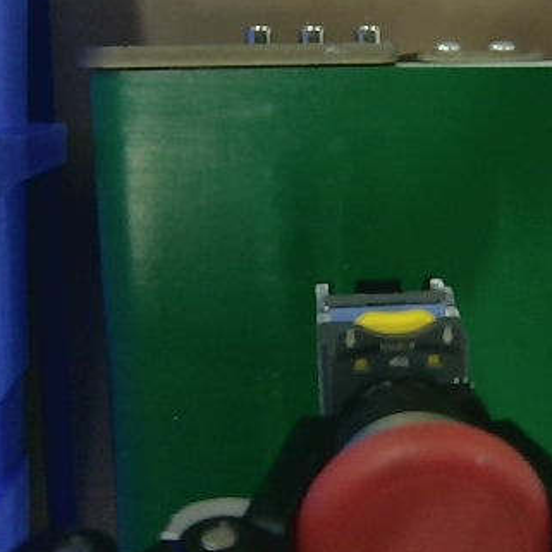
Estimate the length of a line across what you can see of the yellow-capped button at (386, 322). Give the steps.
Physical size: about 1.4 cm
Edges: (356, 322), (434, 322)
Size in the image = 434 - 356 = 78 px
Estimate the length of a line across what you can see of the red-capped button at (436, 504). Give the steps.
Physical size: about 3.4 cm
Edges: (303, 504), (547, 504)
Size in the image = 547 - 303 = 244 px
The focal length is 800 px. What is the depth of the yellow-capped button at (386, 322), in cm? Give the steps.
Depth = focal length * physical size / size in the image = 800 * 1.4 / 78 = 14.4 cm
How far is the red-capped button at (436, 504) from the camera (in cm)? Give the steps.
Depth = focal length * physical size / size in the image = 800 * 3.4 / 244 = 11.1 cm
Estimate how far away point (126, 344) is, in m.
0.209
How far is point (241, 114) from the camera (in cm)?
20.4
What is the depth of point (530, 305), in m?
0.217
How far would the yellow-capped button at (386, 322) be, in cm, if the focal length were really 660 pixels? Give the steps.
Depth = focal length * physical size / size in the image = 660 * 1.4 / 78 = 11.8 cm
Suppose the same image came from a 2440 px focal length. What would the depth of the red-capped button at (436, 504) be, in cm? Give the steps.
Depth = focal length * physical size / size in the image = 2440 * 3.4 / 244 = 34.0 cm
